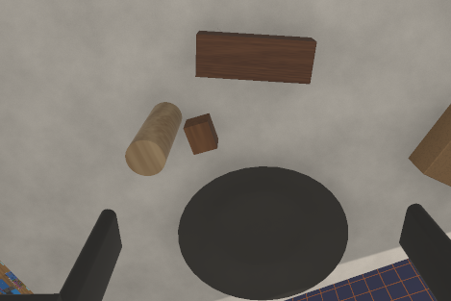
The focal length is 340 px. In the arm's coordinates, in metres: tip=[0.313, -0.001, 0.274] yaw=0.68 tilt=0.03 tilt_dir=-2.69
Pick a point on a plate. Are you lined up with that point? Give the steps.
Plate: at (263, 233)
Spot straight below the gripper: (245, 71)
Gap right in the picture ≈ 0.021 m
Gap up in the picture ≈ -0.195 m
Picture right, in the arm's axes = (cos(yaw), sin(yaw)) = (cos(0.68), sin(0.68)) = (0.778, 0.629)
Picture up, in the arm's axes = (-sin(yaw), cos(yaw)) = (-0.629, 0.778)
Move = gap right × picture right + gap up × picture up = 0.021 × (0.778, 0.629) + (-0.195) × (-0.629, 0.778) = (0.139, -0.139) m
New position = tip + move = (0.313, -0.001) + (0.139, -0.139) = (0.452, -0.140) m
Length of the move = √(0.139² + (-0.139)²) = 0.197 m
Lined up (within 0.02 m)? 0.197 ≥ 0.02, so no
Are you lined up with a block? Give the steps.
Block: at (255, 57)
Spot straight below the gripper: (245, 71)
Gap right in the picture ≈ 0.009 m
Gap up in the picture ≈ 0.012 m
Picture right, in the arm's axes = (cos(yaw), sin(yaw)) = (cos(0.68), sin(0.68)) = (0.778, 0.629)
Picture up, in the arm's axes = (-sin(yaw), cos(yaw)) = (-0.629, 0.778)
Move = gap right × picture right + gap up × picture up = 0.009 × (0.778, 0.629) + 0.012 × (-0.629, 0.778) = (-0.001, 0.015) m
New position = tip + move = (0.313, -0.001) + (-0.001, 0.015) = (0.312, 0.014) m
Length of the move = √((-0.001)² + 0.015²) = 0.015 m
Lined up (within 0.02 m)? 0.015 < 0.02, so yes
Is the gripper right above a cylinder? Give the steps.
Cylinder: at (154, 139)
Spot straight below the gripper: (245, 71)
Gap right in the picture ≈ -0.071 m
Gap up in the picture ≈ -0.037 m
Picture right, in the arm's axes = (cos(yaw), sin(yaw)) = (cos(0.68), sin(0.68)) = (0.778, 0.629)
Picture up, in the arm's axes = (-sin(yaw), cos(yaw)) = (-0.629, 0.778)
Move = gap right × picture right + gap up × picture up = -0.071 × (0.778, 0.629) + (-0.037) × (-0.629, 0.778) = (-0.032, -0.073) m
New position = tip + move = (0.313, -0.001) + (-0.032, -0.073) = (0.281, -0.074) m
Length of the move = √((-0.032)² + (-0.073)²) = 0.080 m
Lined up (within 0.02 m)? 0.080 ≥ 0.02, so no
